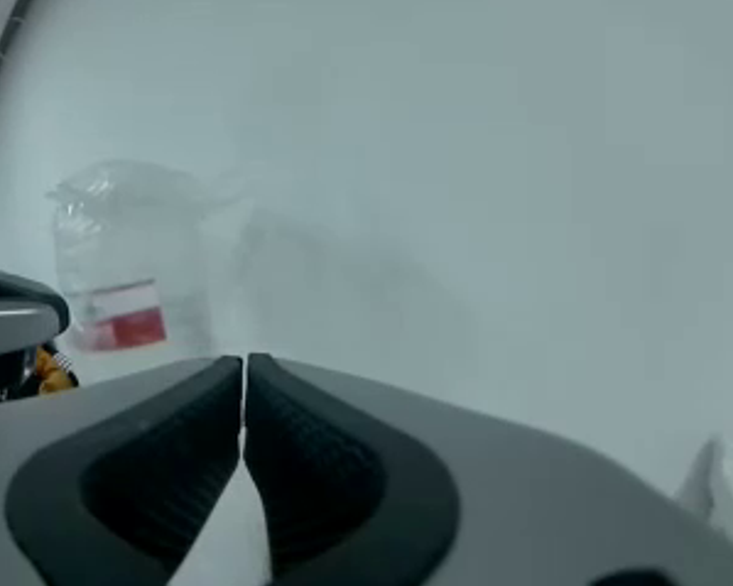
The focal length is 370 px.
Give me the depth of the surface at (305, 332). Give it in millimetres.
Its depth is about 765 millimetres.

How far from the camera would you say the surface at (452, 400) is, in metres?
Close to 0.661 metres.

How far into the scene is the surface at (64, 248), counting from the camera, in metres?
Around 0.469 metres.

